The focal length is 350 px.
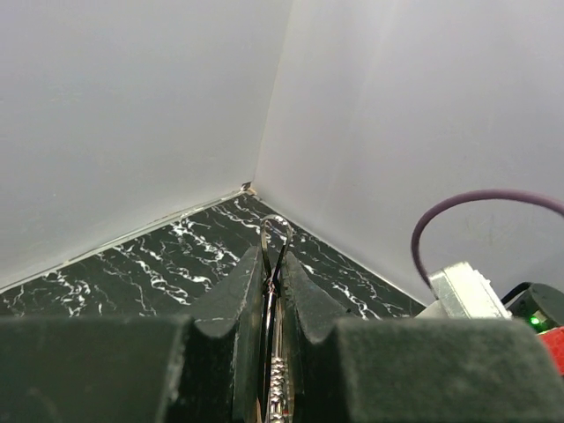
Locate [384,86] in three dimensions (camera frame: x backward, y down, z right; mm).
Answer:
(-691, -255, 219)

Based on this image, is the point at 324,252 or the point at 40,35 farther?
the point at 324,252

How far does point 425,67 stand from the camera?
63.3 centimetres

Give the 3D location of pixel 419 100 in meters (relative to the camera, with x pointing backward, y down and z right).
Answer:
(-0.657, -0.218, 0.275)

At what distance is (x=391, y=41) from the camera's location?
657 mm

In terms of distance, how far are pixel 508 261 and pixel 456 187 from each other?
170 millimetres

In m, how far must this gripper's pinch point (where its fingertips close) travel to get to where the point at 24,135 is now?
0.537

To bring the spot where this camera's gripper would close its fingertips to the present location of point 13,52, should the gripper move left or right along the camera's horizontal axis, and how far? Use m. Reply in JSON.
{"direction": "left", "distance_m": 0.348}

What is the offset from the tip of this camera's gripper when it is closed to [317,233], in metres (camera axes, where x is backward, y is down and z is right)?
(-0.761, 0.034, 0.113)

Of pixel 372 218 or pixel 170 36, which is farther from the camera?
pixel 372 218

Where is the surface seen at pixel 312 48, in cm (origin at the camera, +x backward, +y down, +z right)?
(-77.1, -37.0, 8.3)

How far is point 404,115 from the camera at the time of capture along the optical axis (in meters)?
0.684

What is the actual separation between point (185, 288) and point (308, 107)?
49.9 centimetres

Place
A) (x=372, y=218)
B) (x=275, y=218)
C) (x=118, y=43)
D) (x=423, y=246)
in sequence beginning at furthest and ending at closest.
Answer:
(x=275, y=218) → (x=372, y=218) → (x=423, y=246) → (x=118, y=43)

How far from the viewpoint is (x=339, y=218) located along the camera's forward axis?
2.831ft

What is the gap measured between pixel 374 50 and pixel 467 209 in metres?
0.362

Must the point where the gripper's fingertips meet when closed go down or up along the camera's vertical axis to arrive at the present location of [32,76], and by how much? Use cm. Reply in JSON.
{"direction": "up", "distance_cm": 21.5}

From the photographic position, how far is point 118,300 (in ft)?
1.923

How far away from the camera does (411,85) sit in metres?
0.658

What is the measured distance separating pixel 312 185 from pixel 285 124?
0.170 metres

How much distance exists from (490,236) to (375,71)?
392 millimetres

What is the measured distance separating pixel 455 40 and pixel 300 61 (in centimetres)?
33.4

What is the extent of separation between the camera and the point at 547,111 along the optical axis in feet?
1.778

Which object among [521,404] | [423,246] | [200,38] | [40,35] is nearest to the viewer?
[521,404]

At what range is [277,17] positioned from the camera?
763mm

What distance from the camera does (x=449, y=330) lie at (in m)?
0.033
